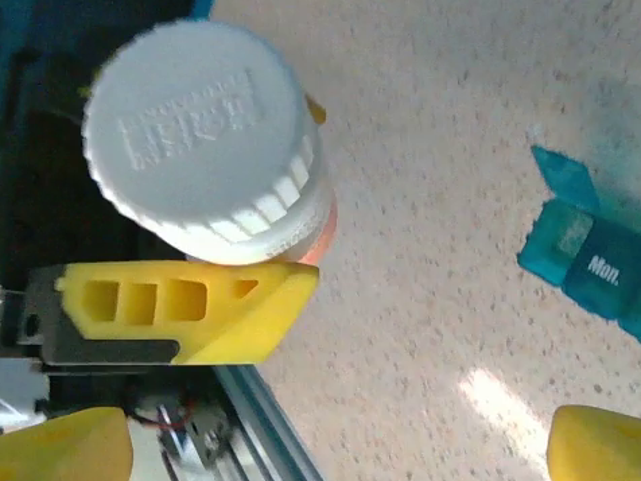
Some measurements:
### Does the gap between the lens and the small teal-green plastic pill box near (x=625, y=264) exceed 38 cm? Format: JSON
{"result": false}

